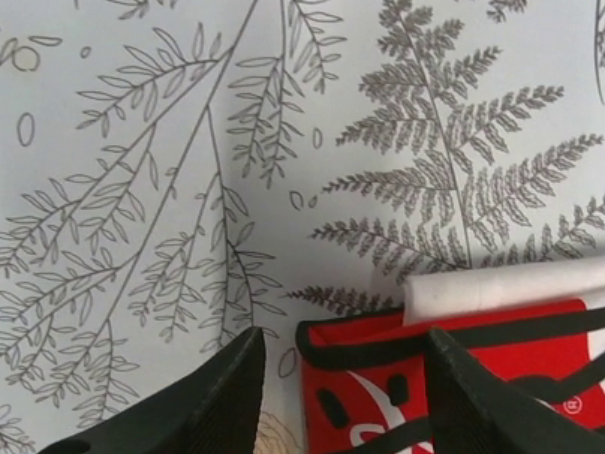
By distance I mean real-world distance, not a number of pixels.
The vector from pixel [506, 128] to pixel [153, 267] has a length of 10.1 centimeters.
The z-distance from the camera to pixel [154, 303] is 16.0 centimeters.
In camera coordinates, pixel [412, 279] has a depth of 15.1 centimeters.
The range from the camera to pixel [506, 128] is 15.6 centimeters.
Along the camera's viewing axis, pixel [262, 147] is 15.4 centimeters out.
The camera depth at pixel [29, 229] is 15.5 centimeters.
